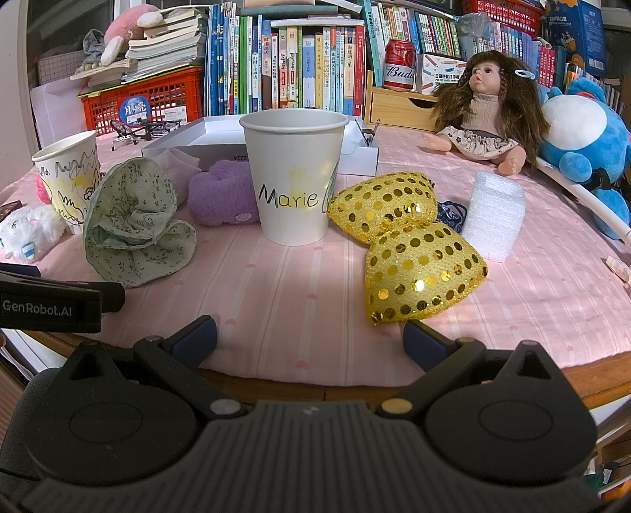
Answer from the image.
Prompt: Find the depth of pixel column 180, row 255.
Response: 193 mm

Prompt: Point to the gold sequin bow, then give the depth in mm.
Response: column 410, row 252, 154 mm

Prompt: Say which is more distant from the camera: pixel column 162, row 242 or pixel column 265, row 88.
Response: pixel column 265, row 88

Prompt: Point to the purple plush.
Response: column 222, row 193

